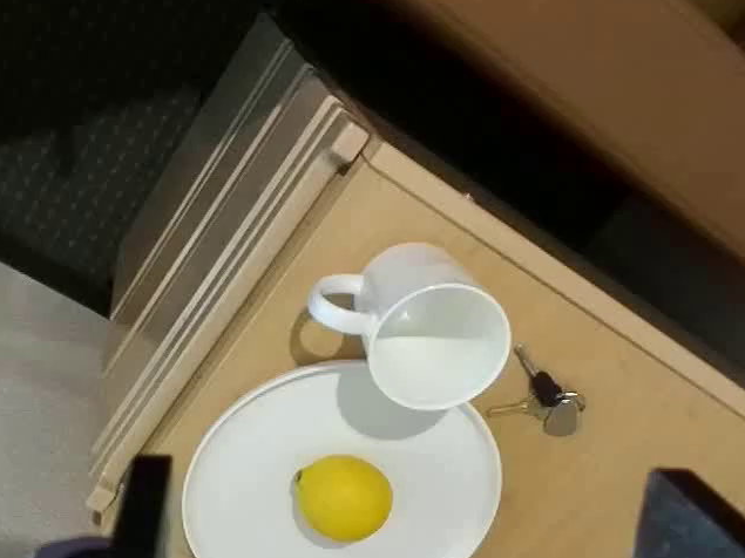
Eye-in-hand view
[INFO] point-to-point distance the lemon located at column 343, row 497–the nightstand located at column 593, row 542: 27.4 cm
